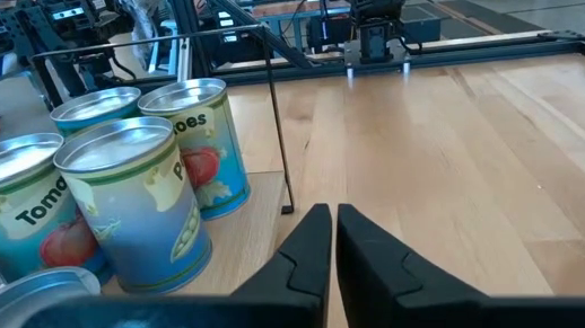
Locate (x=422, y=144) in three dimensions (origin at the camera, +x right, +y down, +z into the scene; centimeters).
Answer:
(16.1, -2.4, 44.7)

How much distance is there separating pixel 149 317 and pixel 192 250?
0.219 metres

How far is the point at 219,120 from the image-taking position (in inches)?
10.72

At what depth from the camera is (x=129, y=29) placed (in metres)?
0.976

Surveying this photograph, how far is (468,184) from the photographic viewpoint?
1.196 feet

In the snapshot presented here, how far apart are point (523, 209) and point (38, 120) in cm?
381.8

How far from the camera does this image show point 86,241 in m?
0.235

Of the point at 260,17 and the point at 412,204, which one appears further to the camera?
the point at 260,17

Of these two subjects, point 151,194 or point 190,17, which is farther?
point 190,17

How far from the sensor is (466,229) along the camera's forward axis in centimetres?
31.2

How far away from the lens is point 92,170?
190 mm

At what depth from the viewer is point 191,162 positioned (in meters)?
0.273

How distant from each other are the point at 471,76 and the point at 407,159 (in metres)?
0.308

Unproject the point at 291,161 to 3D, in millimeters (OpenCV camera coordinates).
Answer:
(0, -3, 456)

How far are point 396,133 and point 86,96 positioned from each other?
1.162 feet

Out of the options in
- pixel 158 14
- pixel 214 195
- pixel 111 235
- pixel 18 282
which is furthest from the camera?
pixel 158 14

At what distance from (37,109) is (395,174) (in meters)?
4.032

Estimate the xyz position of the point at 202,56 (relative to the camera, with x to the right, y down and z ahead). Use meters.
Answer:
(-0.183, -0.220, 0.753)

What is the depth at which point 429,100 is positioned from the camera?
22.07 inches

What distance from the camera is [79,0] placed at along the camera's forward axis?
761 mm

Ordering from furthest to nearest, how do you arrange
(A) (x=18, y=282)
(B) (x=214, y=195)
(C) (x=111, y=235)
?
1. (B) (x=214, y=195)
2. (C) (x=111, y=235)
3. (A) (x=18, y=282)

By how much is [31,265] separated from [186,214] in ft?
0.307

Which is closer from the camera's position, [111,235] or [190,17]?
[111,235]
